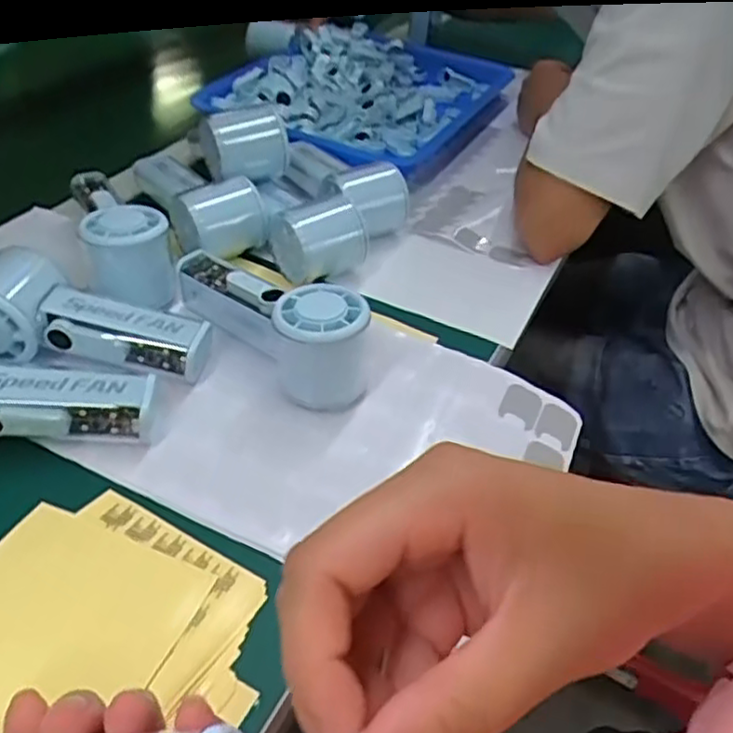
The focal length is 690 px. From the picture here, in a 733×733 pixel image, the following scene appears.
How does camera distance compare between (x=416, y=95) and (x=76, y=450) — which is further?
(x=416, y=95)

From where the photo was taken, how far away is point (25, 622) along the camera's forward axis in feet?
1.058

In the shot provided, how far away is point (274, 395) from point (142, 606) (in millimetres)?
151

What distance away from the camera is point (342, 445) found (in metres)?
0.404

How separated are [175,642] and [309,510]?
0.092 m

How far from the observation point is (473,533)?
168 millimetres

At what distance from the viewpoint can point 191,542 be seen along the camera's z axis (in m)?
0.354

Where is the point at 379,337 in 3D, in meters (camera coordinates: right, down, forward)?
(0.009, -0.020, 0.475)

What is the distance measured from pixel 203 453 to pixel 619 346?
539mm

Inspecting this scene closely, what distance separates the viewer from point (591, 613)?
0.171 metres

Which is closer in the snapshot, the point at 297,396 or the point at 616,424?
the point at 297,396

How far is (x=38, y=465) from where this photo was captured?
384 mm

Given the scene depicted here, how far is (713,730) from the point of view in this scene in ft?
0.704

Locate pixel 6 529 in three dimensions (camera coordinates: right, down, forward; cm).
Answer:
(-18.4, 8.3, 35.3)

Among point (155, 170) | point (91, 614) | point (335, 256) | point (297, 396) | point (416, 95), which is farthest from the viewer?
point (416, 95)

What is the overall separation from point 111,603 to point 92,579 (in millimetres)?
16

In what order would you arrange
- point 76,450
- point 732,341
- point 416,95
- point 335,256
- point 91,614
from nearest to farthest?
point 91,614
point 76,450
point 335,256
point 732,341
point 416,95

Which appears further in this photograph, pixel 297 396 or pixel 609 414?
pixel 609 414

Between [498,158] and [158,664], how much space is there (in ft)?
1.956

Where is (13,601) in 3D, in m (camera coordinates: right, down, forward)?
(-0.167, 0.111, 0.327)

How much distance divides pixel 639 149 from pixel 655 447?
1.076 feet

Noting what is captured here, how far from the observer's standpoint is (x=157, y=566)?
34.0cm

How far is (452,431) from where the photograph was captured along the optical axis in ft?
1.423
